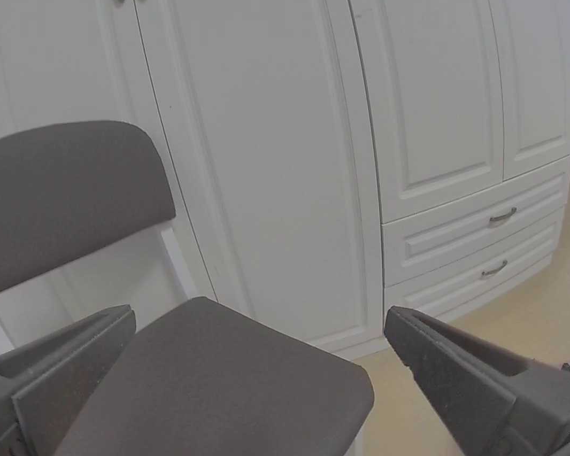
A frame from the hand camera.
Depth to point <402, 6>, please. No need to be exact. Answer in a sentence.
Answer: Relative to the camera, point <402, 6> sits at a depth of 43 centimeters.
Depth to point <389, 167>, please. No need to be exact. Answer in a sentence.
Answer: Relative to the camera, point <389, 167> sits at a depth of 57 centimeters.
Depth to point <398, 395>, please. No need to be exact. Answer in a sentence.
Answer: Relative to the camera, point <398, 395> sits at a depth of 68 centimeters.
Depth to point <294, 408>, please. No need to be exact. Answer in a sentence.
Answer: Relative to the camera, point <294, 408> sits at a depth of 30 centimeters.
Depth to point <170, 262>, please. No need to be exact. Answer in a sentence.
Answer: Relative to the camera, point <170, 262> sits at a depth of 51 centimeters.
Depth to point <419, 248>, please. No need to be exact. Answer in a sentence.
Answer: Relative to the camera, point <419, 248> sits at a depth of 67 centimeters.
